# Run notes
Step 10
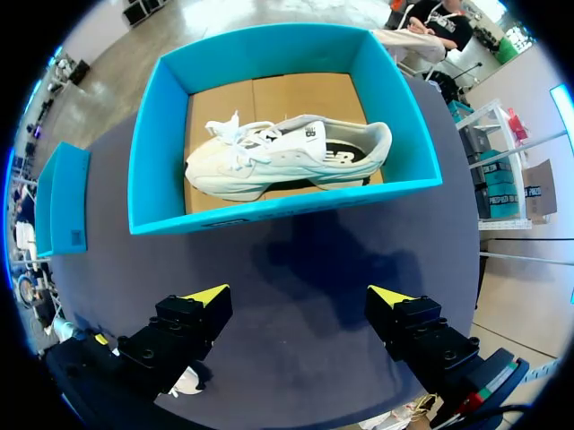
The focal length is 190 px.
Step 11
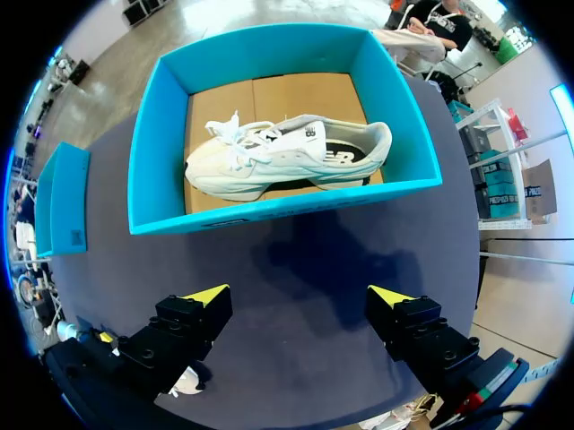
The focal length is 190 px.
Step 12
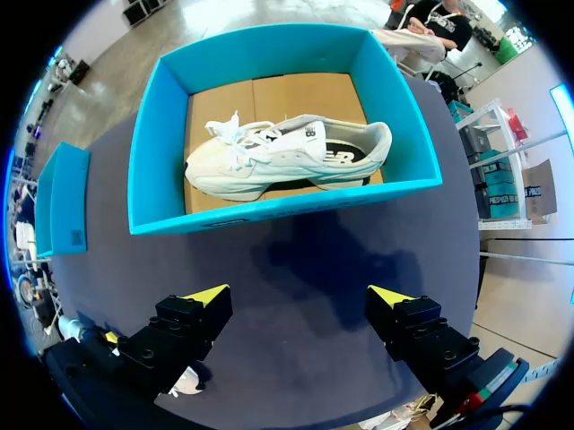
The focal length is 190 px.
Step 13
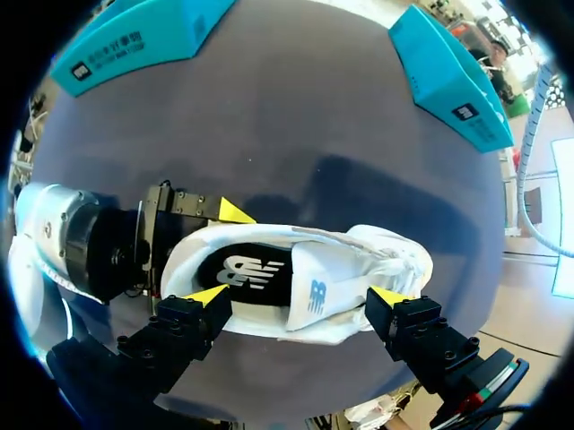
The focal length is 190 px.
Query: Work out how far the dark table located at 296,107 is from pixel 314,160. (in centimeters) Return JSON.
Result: {"answer_cm": 7.8}
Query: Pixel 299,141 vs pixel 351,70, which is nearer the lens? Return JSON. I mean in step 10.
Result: {"answer": "pixel 299,141"}
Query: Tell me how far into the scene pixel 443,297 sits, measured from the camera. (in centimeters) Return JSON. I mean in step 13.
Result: {"answer_cm": 28.8}
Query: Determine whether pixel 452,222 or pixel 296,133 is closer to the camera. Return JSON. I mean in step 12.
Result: {"answer": "pixel 296,133"}
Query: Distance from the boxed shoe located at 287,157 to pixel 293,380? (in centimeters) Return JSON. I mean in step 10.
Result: {"answer_cm": 41.4}
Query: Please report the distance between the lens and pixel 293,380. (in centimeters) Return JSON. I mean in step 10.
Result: {"answer_cm": 28.9}
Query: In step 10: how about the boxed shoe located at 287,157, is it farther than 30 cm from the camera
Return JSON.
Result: {"answer": false}
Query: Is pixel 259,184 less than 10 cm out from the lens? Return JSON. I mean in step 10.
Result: {"answer": false}
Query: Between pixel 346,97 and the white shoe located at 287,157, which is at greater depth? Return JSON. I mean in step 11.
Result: {"answer": "pixel 346,97"}
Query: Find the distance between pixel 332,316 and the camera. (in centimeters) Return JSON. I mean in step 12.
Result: {"answer_cm": 30.0}
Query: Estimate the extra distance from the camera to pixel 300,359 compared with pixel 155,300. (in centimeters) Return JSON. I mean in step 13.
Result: {"answer_cm": 8.9}
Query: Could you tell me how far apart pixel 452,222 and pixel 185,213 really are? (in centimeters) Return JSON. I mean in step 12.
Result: {"answer_cm": 55.0}
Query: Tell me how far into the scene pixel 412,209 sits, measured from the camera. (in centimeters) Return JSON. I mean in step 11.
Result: {"answer_cm": 31.7}
